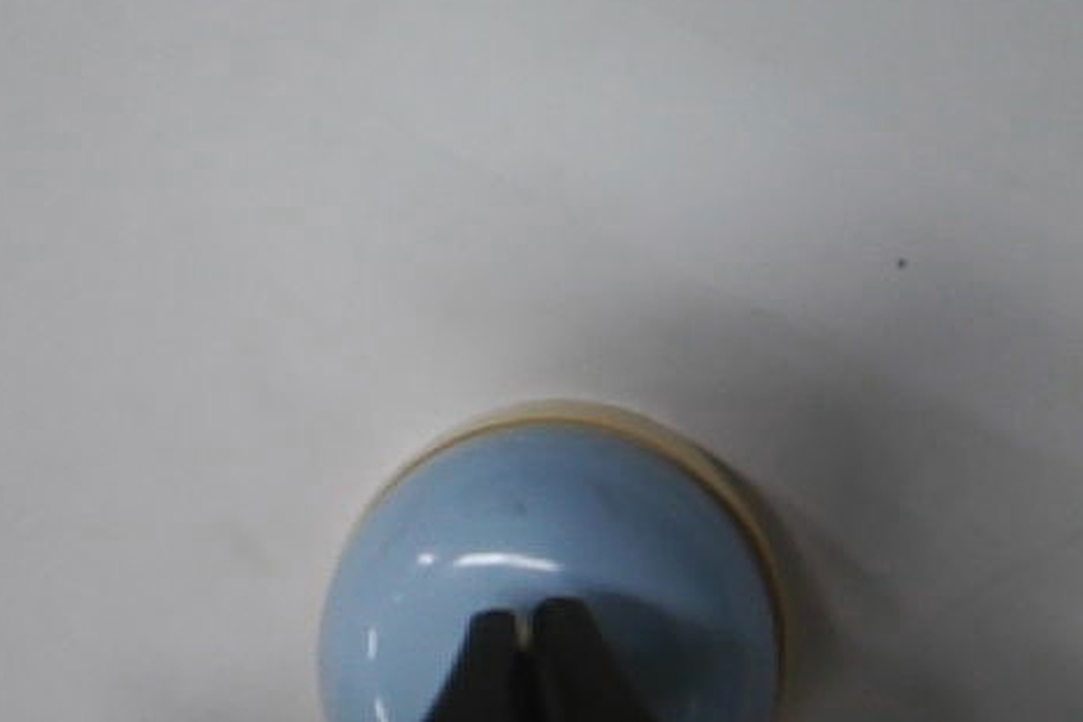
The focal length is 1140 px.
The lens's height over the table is 0.167 m.
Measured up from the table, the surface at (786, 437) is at 0.000 m.
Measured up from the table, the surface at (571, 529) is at 0.037 m.
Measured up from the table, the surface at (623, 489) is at 0.032 m.
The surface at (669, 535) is 0.033 m above the table.
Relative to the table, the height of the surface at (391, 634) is 0.037 m.
